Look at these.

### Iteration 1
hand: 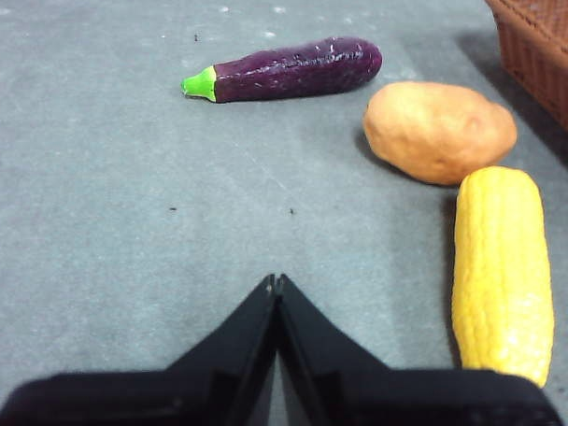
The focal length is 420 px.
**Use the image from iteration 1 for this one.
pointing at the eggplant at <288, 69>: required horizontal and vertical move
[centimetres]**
right: 1.0, up: 5.2


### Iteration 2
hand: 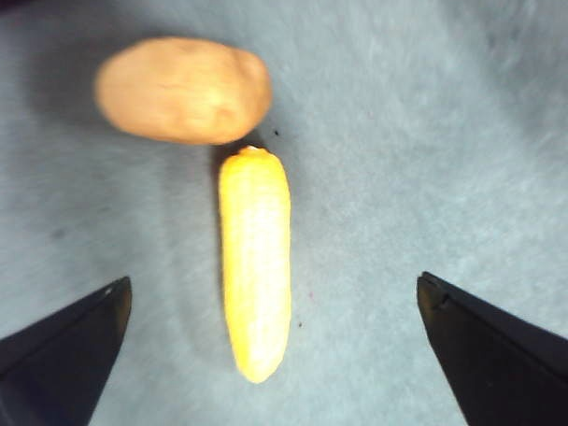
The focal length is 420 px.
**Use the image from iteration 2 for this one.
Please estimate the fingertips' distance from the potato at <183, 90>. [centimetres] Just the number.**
13.1

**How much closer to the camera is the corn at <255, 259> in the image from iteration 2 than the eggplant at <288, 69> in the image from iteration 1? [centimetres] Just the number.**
10.2

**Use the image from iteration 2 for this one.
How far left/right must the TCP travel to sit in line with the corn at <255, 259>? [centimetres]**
left: 1.2

